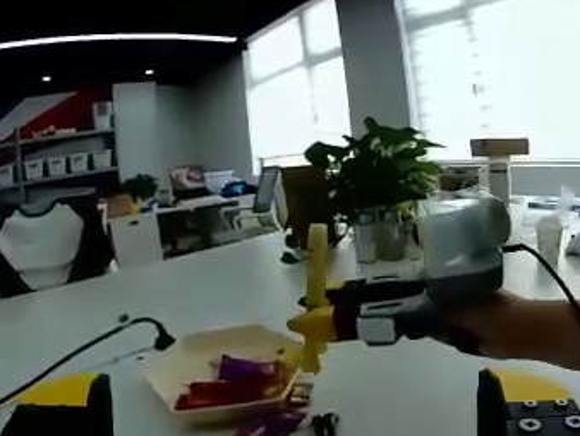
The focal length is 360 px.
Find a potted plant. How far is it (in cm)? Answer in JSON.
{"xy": [369, 179], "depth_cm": 92.9}
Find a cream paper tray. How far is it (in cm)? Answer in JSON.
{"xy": [187, 356], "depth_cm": 46.5}
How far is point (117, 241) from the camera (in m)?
2.53
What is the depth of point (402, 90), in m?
2.50
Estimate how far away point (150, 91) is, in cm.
471.4
